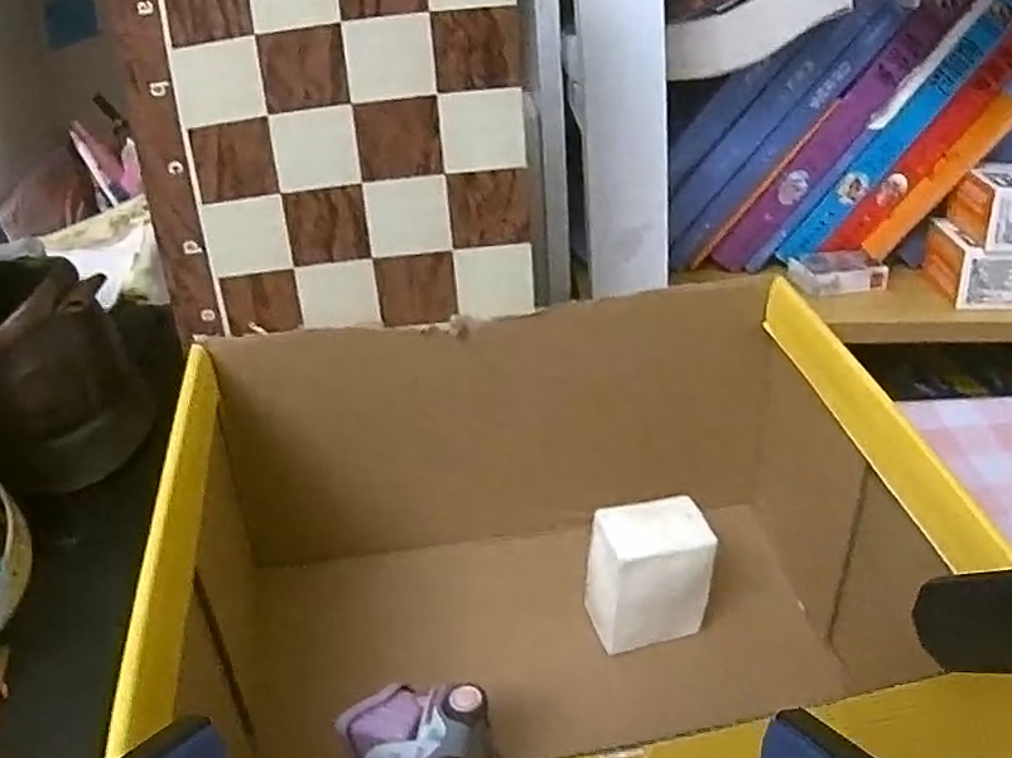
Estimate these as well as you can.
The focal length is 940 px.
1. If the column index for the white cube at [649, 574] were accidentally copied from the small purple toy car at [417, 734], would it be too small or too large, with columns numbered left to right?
Too small.
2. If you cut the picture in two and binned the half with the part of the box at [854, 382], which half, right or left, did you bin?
Right.
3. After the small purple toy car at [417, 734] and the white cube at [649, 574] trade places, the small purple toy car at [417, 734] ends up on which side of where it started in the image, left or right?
Right.
